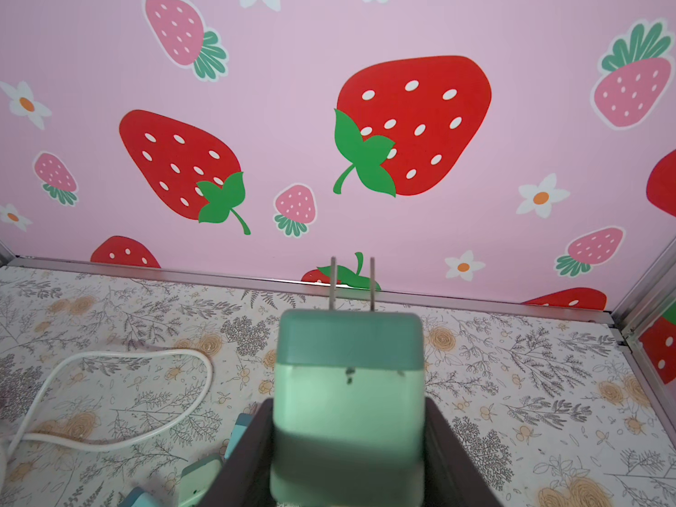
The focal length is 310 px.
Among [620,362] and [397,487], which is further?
[620,362]

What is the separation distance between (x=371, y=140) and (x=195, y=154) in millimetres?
259

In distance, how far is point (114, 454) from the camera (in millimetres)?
389

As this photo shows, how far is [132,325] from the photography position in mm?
518

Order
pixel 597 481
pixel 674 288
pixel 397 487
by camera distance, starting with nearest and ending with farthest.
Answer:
pixel 397 487, pixel 597 481, pixel 674 288

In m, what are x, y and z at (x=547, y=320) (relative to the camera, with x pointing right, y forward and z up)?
(0.342, 0.488, -0.101)

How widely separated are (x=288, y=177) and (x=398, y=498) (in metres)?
0.415

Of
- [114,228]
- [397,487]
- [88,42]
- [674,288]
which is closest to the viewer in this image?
[397,487]

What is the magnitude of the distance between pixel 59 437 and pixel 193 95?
0.435 meters

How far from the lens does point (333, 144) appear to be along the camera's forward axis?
0.403 metres

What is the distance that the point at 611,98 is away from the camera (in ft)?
1.040

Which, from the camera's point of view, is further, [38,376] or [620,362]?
[38,376]

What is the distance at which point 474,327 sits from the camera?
483mm

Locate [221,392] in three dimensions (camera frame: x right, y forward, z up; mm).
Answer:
(-160, 432, -178)

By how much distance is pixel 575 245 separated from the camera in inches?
17.09

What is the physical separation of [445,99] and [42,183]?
25.91 inches

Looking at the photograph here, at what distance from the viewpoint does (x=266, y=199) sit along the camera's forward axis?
48.1cm

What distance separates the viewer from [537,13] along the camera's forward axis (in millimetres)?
285

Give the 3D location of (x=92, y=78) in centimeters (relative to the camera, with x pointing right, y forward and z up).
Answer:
(-32.0, 40.4, 21.4)

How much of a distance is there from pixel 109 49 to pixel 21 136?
0.788ft

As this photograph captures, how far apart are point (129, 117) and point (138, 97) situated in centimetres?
3.7

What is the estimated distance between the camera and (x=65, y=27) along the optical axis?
1.214 feet

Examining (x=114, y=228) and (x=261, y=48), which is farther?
(x=114, y=228)
